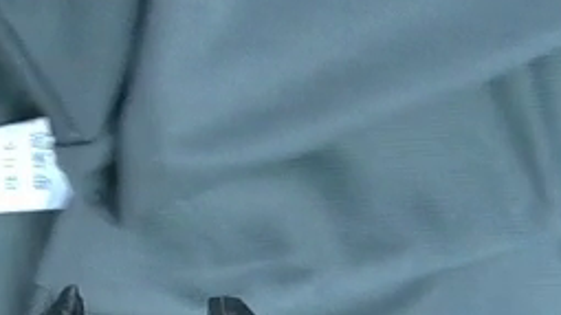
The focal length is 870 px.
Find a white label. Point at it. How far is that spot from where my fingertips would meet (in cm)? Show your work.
Where the fingertips would meet: pixel (149, 307), depth ≈ 14.9 cm
White label: pixel (14, 172), depth ≈ 21.4 cm
Forward = object depth − fingertip depth = 21.4 − 14.9 = 6.5 cm
Right of the fingertips ≈ -3.5 cm
Down from the fingertips ≈ -2.5 cm
Total distance = √(forward² + right² + down²) = √(6.5² + (-3.5)² + (-2.5)²) = 7.8 cm
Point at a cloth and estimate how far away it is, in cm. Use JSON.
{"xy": [427, 3], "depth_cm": 19.3}
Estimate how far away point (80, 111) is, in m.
0.183
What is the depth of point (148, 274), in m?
0.218
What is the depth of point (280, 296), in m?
0.234
